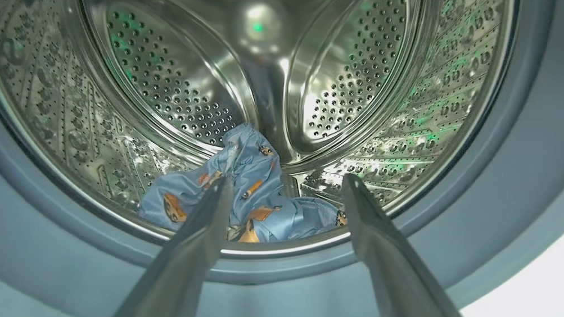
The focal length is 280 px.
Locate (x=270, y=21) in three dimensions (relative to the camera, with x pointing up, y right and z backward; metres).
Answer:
(0.178, -0.015, -0.350)

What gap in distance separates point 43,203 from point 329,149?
389 millimetres

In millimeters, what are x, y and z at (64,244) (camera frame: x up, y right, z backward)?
(-47, -119, -157)

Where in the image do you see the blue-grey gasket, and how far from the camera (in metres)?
(553, 108), 0.122 metres

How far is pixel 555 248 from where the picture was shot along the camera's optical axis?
144 mm

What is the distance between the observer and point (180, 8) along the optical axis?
348 millimetres

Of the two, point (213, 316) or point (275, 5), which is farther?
point (275, 5)

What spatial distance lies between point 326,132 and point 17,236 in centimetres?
39.2

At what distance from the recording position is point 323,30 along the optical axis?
1.202 feet

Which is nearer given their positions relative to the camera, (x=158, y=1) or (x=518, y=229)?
(x=518, y=229)

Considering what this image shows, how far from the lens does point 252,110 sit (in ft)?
1.374

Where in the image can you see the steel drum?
(172,68)

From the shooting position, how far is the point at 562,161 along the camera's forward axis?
0.394 ft

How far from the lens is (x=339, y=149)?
47.6 cm

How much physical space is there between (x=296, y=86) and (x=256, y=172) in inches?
5.44

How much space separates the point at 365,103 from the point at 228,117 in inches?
8.47

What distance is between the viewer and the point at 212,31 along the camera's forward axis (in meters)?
0.362

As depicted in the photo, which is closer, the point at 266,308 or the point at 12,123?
the point at 12,123

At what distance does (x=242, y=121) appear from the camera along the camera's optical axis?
1.401ft
